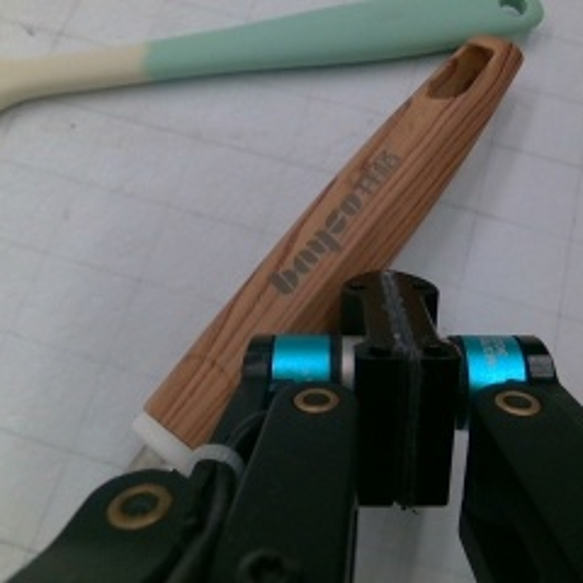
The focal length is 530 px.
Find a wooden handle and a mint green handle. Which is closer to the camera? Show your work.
Wooden handle: pixel (346, 239), depth ≈ 9.7 cm
Mint green handle: pixel (365, 30), depth ≈ 13.5 cm
Depths: 9.7 < 13.5
Answer: wooden handle
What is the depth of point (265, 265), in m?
0.098
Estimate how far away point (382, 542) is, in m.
0.106
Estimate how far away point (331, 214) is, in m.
0.102
